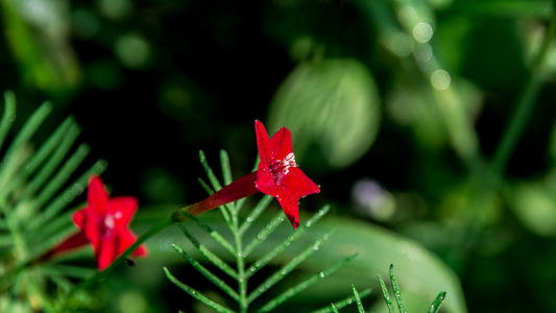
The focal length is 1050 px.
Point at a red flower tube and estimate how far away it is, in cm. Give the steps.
Position in the image: (267, 177)
Opposite edges: (176, 218), (296, 164)
Size in the image = sqrt((296 - 176)^2 + (218 - 164)^2) = 132 px
True size: about 2.4 cm
Distance from the camera = focal length * true size / size in the image = 1050 * 2.4 / 132 = 19.1 cm
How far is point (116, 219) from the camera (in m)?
0.216
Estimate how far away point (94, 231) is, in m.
0.208
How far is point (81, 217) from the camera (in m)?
0.211
